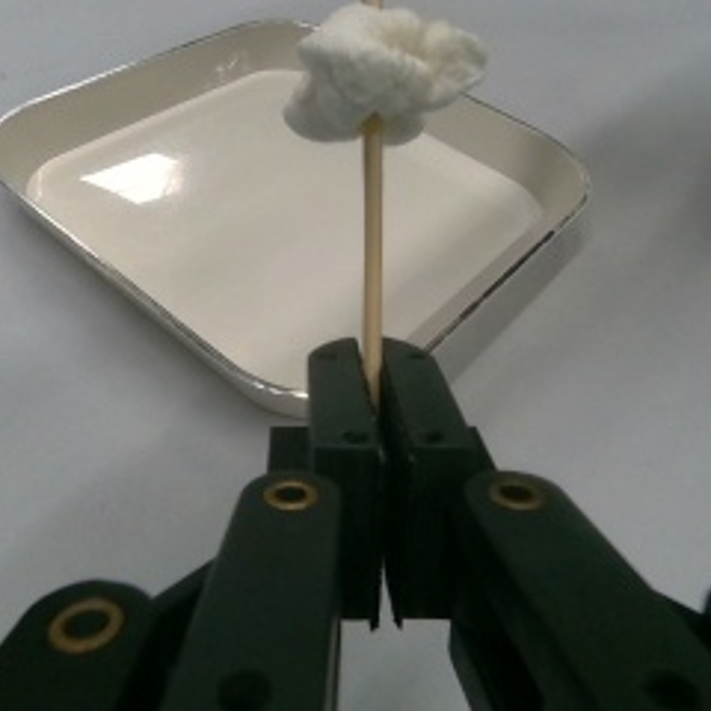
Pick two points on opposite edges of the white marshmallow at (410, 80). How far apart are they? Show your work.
Real size ≈ 2.8 cm
Edge pixels: (308, 68), (467, 88)
Apparent size = √((467 - 308)² + (88 - 68)²) = 160 px
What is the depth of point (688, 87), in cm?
30.3
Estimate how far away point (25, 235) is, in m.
0.19
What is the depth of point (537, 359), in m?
0.18
